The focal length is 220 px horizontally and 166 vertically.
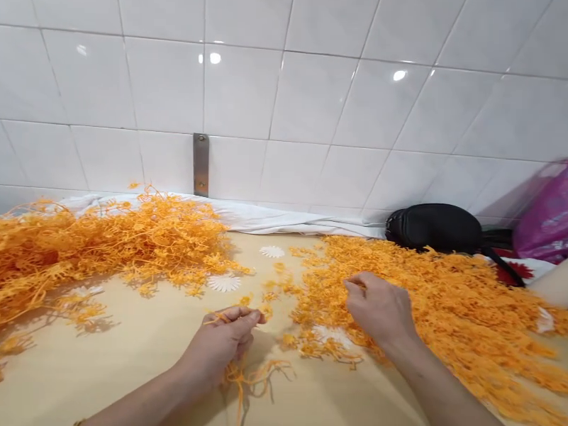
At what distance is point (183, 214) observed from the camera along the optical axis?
45.5 cm

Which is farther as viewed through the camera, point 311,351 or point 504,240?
point 504,240

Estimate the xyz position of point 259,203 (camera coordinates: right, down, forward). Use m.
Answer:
(-0.070, -0.032, 0.606)

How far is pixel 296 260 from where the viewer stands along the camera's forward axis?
491 mm

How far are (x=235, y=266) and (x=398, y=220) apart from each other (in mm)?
462

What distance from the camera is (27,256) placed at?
0.266 m

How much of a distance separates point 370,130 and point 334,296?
1.602 feet

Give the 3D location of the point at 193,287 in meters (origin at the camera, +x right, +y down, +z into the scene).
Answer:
(-0.152, 0.166, 0.342)

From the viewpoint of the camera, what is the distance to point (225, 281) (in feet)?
1.235

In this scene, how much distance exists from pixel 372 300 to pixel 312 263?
236mm

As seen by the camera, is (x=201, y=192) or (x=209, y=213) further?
(x=201, y=192)

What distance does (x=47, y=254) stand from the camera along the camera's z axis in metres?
0.298

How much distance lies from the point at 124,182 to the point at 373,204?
68.3cm

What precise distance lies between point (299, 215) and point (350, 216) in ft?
0.526

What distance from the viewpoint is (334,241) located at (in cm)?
59.3

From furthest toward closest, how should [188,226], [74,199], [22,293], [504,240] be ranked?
[504,240], [74,199], [188,226], [22,293]

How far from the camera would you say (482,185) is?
0.718 metres

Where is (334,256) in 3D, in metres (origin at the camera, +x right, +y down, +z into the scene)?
(0.112, 0.135, 0.527)

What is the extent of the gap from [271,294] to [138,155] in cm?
51.3

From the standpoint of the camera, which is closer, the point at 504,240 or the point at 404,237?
the point at 404,237

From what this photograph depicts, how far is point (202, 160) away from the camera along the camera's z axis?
536 mm

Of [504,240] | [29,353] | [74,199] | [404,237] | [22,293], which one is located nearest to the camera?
[29,353]

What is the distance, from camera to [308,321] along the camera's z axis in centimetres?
32.3
